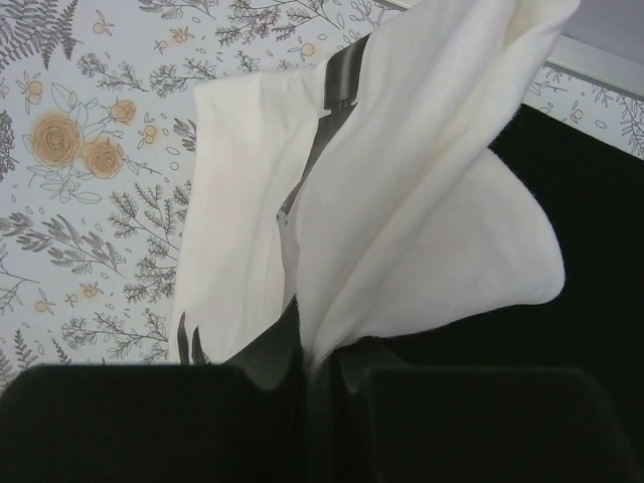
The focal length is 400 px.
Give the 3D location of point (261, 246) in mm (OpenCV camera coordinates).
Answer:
(-41, 0, 266)

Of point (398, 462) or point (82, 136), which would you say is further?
point (82, 136)

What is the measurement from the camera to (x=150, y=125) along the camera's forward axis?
0.961 feet

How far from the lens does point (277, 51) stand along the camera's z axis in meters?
0.285

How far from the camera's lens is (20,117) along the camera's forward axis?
300mm

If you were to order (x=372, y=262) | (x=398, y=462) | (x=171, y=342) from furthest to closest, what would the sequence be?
1. (x=171, y=342)
2. (x=372, y=262)
3. (x=398, y=462)

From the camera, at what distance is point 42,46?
0.298 meters

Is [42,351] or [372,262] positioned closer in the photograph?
[372,262]

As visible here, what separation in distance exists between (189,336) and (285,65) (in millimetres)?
208

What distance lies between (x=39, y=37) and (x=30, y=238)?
0.154 m

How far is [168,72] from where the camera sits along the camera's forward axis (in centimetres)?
29.1

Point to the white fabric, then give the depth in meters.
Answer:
(403, 201), 0.111 meters

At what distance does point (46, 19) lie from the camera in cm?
29.7

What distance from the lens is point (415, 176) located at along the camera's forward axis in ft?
0.367

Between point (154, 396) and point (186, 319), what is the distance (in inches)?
10.70

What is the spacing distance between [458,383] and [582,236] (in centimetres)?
27.6

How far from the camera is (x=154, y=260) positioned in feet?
0.965

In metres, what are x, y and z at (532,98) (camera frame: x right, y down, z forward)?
(0.146, -0.103, 0.272)
